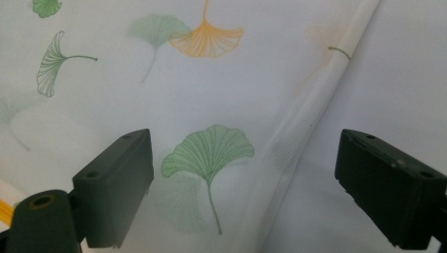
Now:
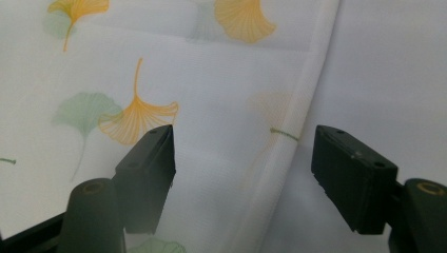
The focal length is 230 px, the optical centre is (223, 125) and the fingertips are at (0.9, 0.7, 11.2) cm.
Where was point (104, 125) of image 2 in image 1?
[175, 41]
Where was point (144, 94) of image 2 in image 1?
[212, 20]
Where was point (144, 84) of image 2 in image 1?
[213, 13]
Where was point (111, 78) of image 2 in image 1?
[182, 5]
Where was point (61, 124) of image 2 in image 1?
[135, 37]
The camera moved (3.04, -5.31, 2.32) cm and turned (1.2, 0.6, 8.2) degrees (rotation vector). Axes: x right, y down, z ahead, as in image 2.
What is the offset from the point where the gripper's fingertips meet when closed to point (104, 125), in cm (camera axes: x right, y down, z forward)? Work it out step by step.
Same point in image 1: (175, 41)
Lens distortion: small
Corrected for the turn = (175, 41) rotated by (-1.2, -0.6, -8.2) degrees = (162, 54)
Disparity in y = 54 − 125 = -71 px
Pixels from centre = 54 − 125 = -71 px
Depth = (focal length × move down − pixels from centre × move ahead) / disparity = (230 × (-5.31) − (-71) × 2.32) / (-71) = (-1221.3 − (-164.72)) / (-71) = -1056.58 / (-71) = 14.9 cm
Right of the camera = (x − centre x) × depth / focal length = (104 − 223) × 14.9 / 230 = -7.7 cm
Down from the camera = (y − centre y) × depth / focal length = (125 − 125) × 14.9 / 230 = 0.0 cm
Offset = (right, down, depth) − fingertips = (-7.7, 0.0, 14.9) − (0.9, 0.7, 11.2) = (-8.6, -0.7, 3.7) cm
Between the fingers? no
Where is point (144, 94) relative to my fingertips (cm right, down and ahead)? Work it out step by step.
Same point in image 1: (212, 20)
Lens distortion: small
Corrected for the turn = (212, 20) rotated by (-1.2, -0.6, -8.2) degrees = (195, 28)
Disparity in y = 28 − 94 = -66 px
Pixels from centre = 28 − 125 = -97 px
Depth = (focal length × move down − pixels from centre × move ahead) / disparity = (230 × (-5.31) − (-97) × 2.32) / (-66) = (-1221.3 − (-225.04)) / (-66) = -996.26 / (-66) = 15.1 cm
Right of the camera = (x − centre x) × depth / focal length = (144 − 223) × 15.1 / 230 = -5.2 cm
Down from the camera = (y − centre y) × depth / focal length = (94 − 125) × 15.1 / 230 = -2.0 cm
Offset = (right, down, depth) − fingertips = (-5.2, -2.0, 15.1) − (0.9, 0.7, 11.2) = (-6.1, -2.7, 3.9) cm
Between the fingers? no
